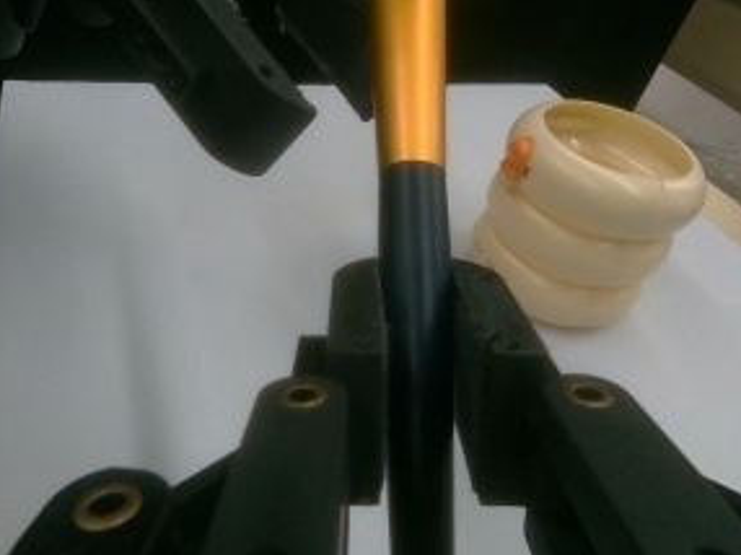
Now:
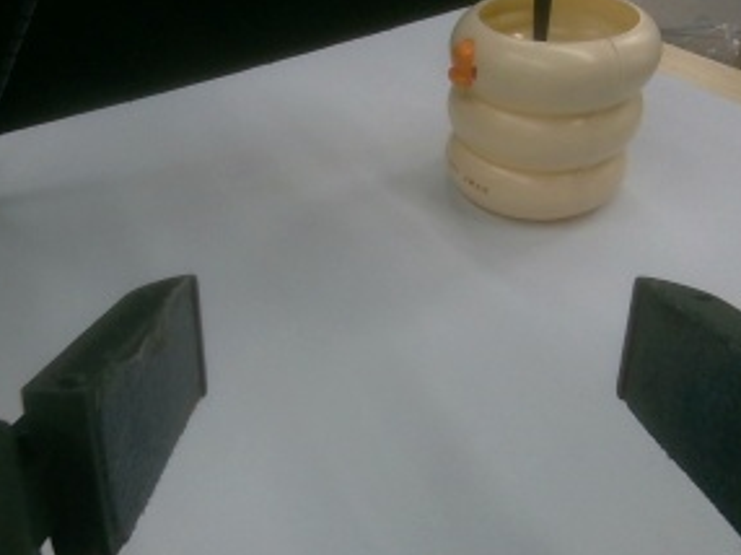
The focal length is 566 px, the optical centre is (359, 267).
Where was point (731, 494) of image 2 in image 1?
on the gripper
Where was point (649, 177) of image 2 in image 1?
[654, 306]
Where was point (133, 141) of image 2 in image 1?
[172, 125]
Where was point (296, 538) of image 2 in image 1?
out of view
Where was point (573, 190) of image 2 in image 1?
[584, 304]
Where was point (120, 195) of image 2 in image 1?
[147, 178]
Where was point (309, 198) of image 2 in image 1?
[330, 234]
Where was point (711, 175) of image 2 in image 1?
[712, 320]
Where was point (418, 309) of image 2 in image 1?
hidden
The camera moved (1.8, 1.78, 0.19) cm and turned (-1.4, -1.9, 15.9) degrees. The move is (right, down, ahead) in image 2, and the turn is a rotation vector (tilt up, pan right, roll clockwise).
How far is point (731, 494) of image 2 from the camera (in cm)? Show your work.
In image 1: it moves with the camera, so can't triangulate
Estimated depth ≈ 7.6 cm
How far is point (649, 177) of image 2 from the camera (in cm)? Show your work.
In image 1: (654, 306)
Lens distortion: small
With the camera's turn undone = (654, 306) rotated by (1.4, 1.9, -15.9) degrees = (676, 206)
Disparity in y = 206 − 177 = 29 px
Pixels from centre = 206 − 267 = -61 px
Depth = (focal length × move down − pixels from centre × move ahead) / disparity = (566 × 1.78 − (-61) × 0.19) / 29 = (1007.48 − (-11.59)) / 29 = 1019.07 / 29 = 35.1 cm
